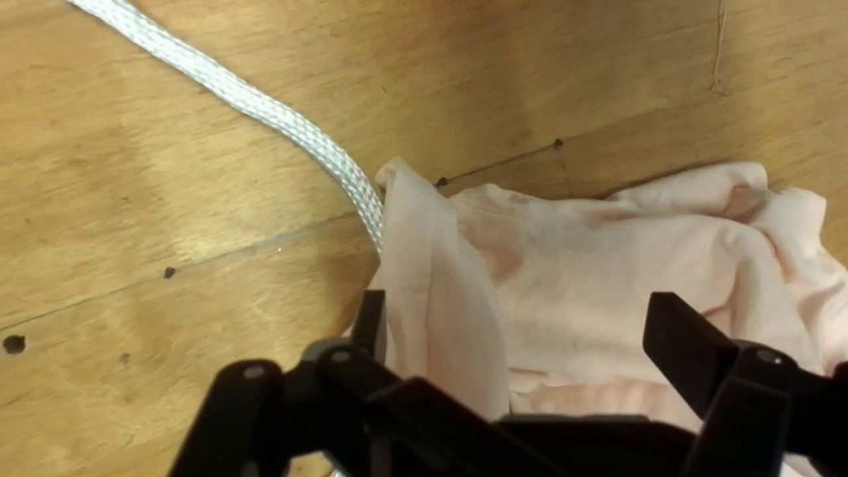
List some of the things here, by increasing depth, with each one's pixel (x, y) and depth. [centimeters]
- white braided rope: [185, 58], 23.1 cm
- light pink cloth: [505, 301], 25.3 cm

